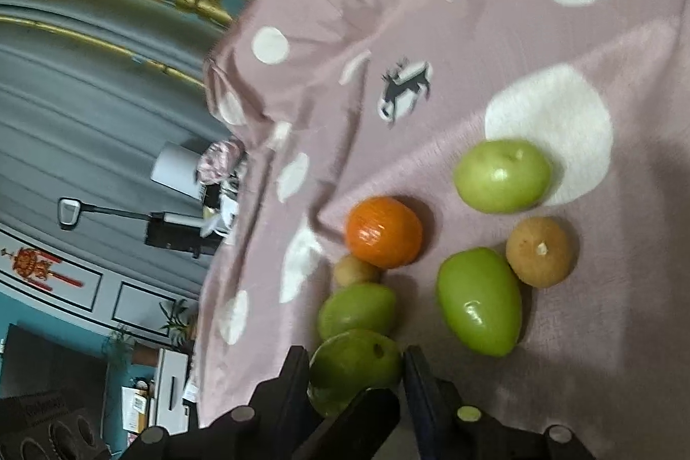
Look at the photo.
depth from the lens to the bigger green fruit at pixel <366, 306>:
158 millimeters.
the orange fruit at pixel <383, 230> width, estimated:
44 millimeters.
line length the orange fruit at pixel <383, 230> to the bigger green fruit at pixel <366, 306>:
40 millimeters.
